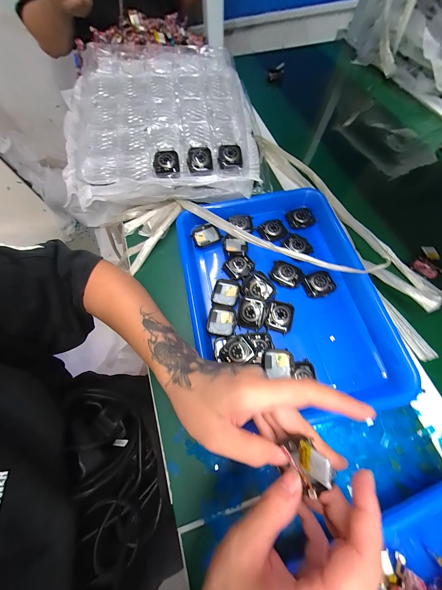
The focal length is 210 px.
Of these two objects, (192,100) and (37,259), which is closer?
(37,259)

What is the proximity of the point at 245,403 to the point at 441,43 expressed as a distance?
0.782 metres

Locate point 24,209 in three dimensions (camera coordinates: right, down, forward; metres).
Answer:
(-0.987, -0.430, 1.043)

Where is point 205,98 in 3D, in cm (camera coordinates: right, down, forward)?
(-2.6, -33.4, 35.2)

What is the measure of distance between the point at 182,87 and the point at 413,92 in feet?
1.790

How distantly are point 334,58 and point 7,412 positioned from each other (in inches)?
43.01

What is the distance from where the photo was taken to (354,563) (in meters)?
0.115

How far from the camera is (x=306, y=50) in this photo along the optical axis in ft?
2.012

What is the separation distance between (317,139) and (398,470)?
39.78 inches

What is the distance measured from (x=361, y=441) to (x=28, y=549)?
34.2 centimetres

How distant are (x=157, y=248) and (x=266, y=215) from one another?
197 millimetres

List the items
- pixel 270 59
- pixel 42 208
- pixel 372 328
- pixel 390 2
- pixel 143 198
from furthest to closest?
pixel 42 208
pixel 270 59
pixel 390 2
pixel 143 198
pixel 372 328

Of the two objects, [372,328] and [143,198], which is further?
[143,198]

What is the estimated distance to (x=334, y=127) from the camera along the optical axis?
0.742 m

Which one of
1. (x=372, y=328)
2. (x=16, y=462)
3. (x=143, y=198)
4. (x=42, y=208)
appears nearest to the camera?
(x=16, y=462)

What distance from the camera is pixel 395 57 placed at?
1.650 ft

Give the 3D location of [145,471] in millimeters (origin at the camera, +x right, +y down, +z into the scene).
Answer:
(-116, 270, 318)

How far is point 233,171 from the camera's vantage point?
0.317 m

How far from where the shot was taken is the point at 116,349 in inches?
31.89

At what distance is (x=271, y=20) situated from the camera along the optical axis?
90.1cm

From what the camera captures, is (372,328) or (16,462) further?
(372,328)

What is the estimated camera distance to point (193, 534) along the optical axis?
21.5 centimetres

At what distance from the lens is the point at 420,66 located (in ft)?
1.589
